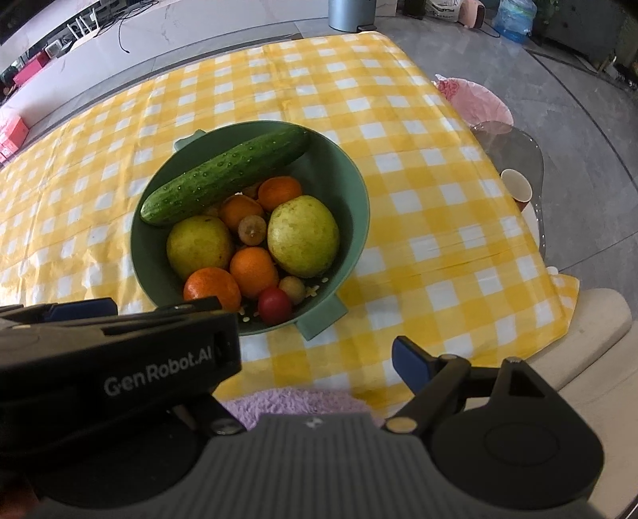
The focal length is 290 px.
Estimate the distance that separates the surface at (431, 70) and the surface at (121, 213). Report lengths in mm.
around 1386 millimetres
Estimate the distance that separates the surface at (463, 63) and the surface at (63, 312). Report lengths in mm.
around 1738 millimetres
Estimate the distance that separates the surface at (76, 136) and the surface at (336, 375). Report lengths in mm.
around 604 millimetres
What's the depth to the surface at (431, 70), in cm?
around 108.8 centimetres
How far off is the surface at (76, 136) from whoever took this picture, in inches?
around 15.5 inches
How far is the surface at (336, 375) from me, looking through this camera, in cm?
around 25.2 centimetres
